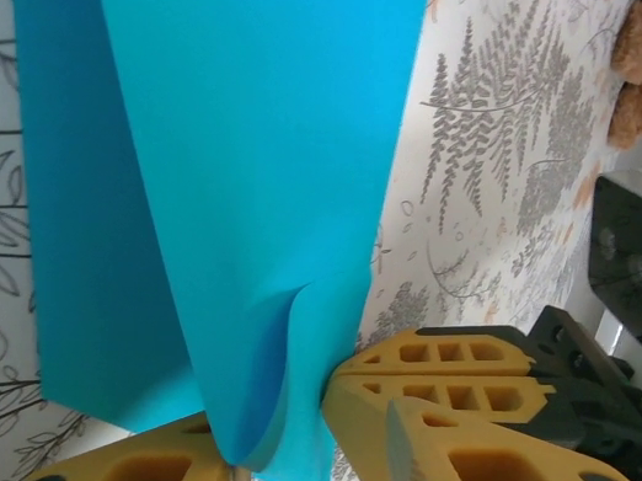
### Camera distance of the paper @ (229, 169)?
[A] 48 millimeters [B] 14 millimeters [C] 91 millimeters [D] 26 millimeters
[C]

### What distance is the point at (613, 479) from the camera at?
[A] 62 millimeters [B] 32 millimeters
[A]

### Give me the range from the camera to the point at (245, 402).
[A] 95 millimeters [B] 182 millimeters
[A]

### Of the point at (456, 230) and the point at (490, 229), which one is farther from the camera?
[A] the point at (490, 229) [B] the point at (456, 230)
[A]

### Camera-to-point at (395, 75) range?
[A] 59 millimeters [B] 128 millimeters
[B]

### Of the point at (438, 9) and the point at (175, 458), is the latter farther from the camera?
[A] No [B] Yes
[A]

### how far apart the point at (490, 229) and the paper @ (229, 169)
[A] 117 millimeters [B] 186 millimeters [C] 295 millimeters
[B]

